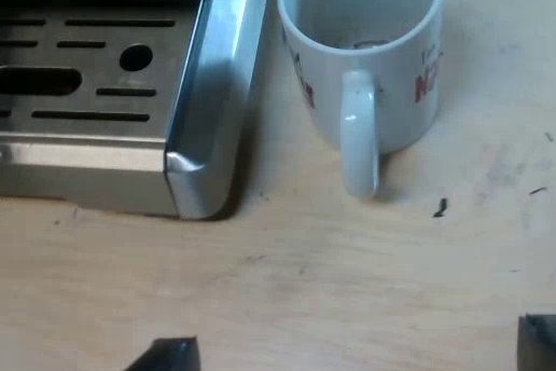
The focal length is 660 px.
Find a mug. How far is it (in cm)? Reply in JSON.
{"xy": [358, 56], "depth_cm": 31.1}
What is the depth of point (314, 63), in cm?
32.5
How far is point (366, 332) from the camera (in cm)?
34.8
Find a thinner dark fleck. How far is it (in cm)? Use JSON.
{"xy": [538, 190], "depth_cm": 37.5}
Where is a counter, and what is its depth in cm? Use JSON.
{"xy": [315, 277], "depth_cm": 36.3}
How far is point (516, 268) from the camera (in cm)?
35.6
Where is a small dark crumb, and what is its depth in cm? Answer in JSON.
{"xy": [441, 208], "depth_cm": 37.5}
